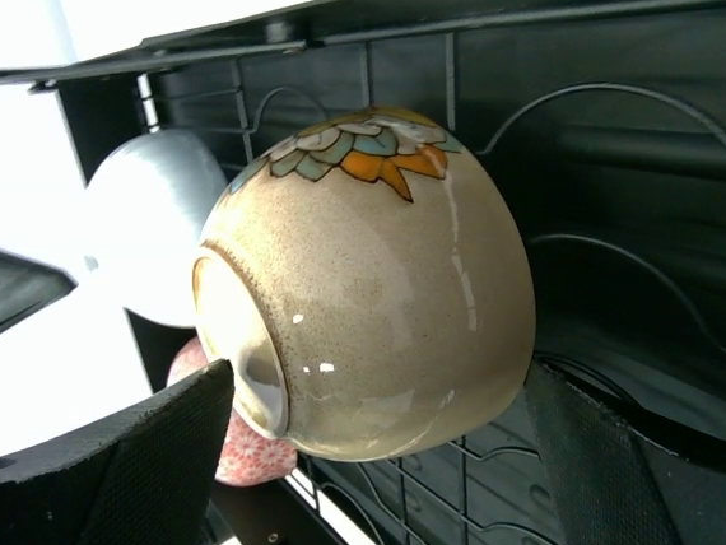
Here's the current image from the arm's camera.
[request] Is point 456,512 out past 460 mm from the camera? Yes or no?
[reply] No.
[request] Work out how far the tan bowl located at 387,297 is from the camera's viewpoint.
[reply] 109 mm.
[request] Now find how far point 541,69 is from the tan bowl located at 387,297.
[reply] 82 mm.
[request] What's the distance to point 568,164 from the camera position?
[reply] 143 mm.
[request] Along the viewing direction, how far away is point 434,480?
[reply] 253 mm.
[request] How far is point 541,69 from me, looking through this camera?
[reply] 139 mm.
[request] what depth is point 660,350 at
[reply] 139 mm.
